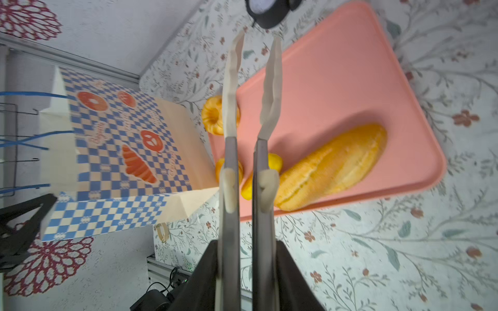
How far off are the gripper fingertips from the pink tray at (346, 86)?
roughly 27.4 cm
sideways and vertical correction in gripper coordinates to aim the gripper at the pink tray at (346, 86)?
15.7 cm to the right; 5.0 cm up
